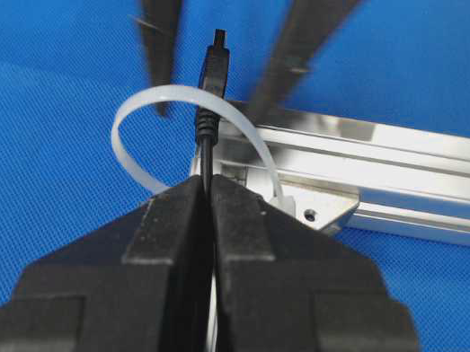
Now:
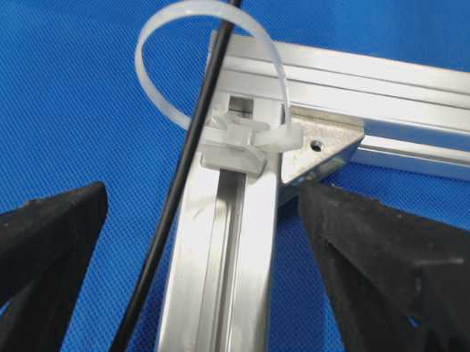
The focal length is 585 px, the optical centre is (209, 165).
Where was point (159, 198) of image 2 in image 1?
hidden
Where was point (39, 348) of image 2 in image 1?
on the gripper
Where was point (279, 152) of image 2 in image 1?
hidden
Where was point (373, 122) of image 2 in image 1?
[366, 190]
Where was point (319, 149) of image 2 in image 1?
[313, 218]
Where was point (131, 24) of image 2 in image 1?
[124, 84]
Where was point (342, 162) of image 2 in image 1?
[337, 228]
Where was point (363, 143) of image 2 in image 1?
[359, 208]
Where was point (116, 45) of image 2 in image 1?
[109, 105]
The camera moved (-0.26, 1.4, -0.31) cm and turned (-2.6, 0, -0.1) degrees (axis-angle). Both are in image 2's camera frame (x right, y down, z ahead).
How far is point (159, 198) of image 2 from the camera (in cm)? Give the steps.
Match in image 1: hidden, so can't triangulate
Depth by eye: about 20.6 cm
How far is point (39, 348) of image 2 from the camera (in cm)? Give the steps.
Match in image 1: it moves with the camera, so can't triangulate
Depth by eye: about 11.7 cm
